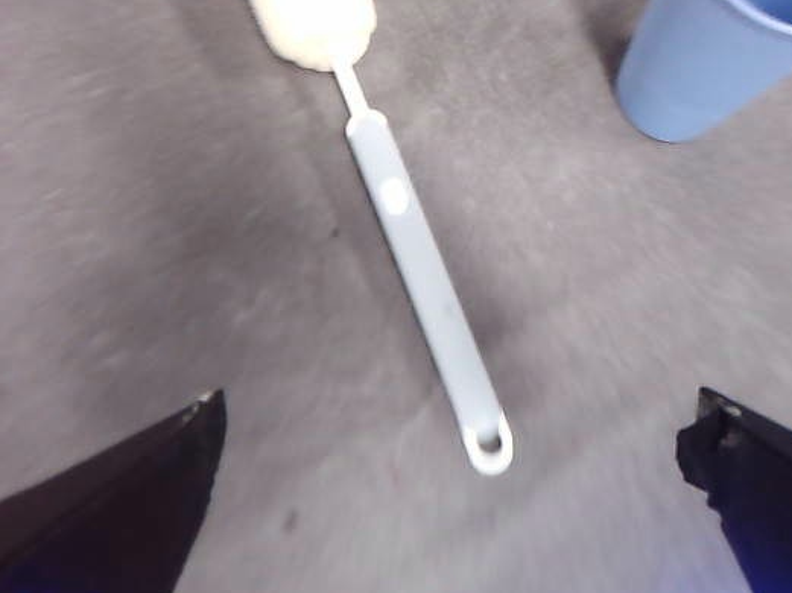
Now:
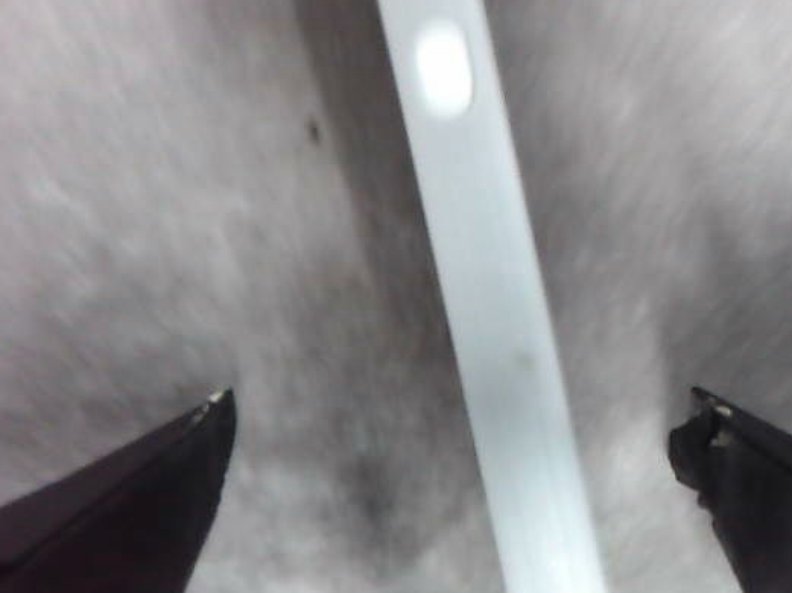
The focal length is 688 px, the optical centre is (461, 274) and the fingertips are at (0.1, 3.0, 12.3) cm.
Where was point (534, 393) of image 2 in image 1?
[455, 327]
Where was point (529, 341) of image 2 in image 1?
[449, 300]
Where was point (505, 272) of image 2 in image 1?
[434, 276]
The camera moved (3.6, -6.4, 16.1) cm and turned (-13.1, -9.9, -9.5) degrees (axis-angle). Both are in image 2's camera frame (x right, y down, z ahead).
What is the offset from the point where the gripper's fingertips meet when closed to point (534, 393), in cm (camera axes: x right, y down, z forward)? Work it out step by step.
Same point in image 1: (455, 327)
Lens distortion: small
Corrected for the turn = (455, 327) rotated by (13.1, 9.9, 9.5) degrees = (580, 177)
Parallax in y = 177 - 393 = -216 px
Pixels from centre = 177 - 274 = -97 px
Depth = (focal length × move down - pixels from centre × move ahead) / parallax = (688 × (-6.4) - (-97) × 16.1) / (-216) = (-4403.2 - (-1561.7)) / (-216) = -2841.5 / (-216) = 13.2 cm
Right of the camera = (x - centre x) × depth / focal length = (534 - 461) × 13.2 / 688 = 1.4 cm
Down from the camera = (y - centre y) × depth / focal length = (393 - 274) × 13.2 / 688 = 2.3 cm
From the fingertips = (right, down, depth) - fingertips = (1.4, 2.3, 13.2) - (0.1, 3.0, 12.3) = (1.3, -0.7, 0.9) cm
Between the fingers? maybe
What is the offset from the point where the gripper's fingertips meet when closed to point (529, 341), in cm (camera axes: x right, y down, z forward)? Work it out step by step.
Same point in image 1: (449, 300)
Lens distortion: small
Corrected for the turn = (449, 300) rotated by (13.1, 9.9, 9.5) degrees = (579, 148)
Parallax in y = 148 - 341 = -193 px
Pixels from centre = 148 - 274 = -126 px
Depth = (focal length × move down - pixels from centre × move ahead) / parallax = (688 × (-6.4) - (-126) × 16.1) / (-193) = (-4403.2 - (-2028.6)) / (-193) = -2374.6 / (-193) = 12.3 cm
Right of the camera = (x - centre x) × depth / focal length = (529 - 461) × 12.3 / 688 = 1.2 cm
Down from the camera = (y - centre y) × depth / focal length = (341 - 274) × 12.3 / 688 = 1.2 cm
From the fingertips = (right, down, depth) - fingertips = (1.2, 1.2, 12.3) - (0.1, 3.0, 12.3) = (1.1, -1.8, 0.0) cm
Between the fingers? maybe
